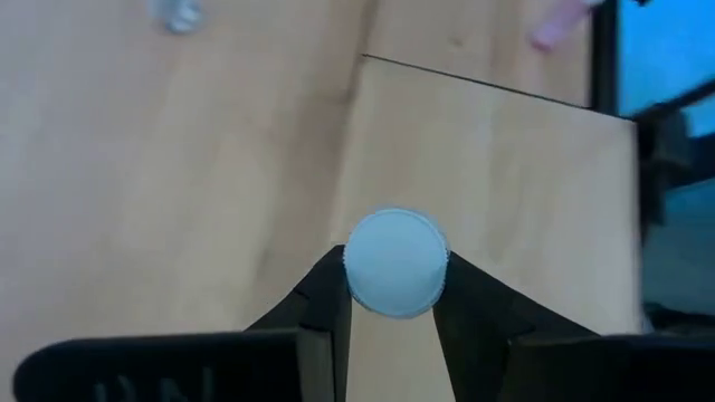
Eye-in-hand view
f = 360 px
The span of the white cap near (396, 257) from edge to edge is 1.0 in.
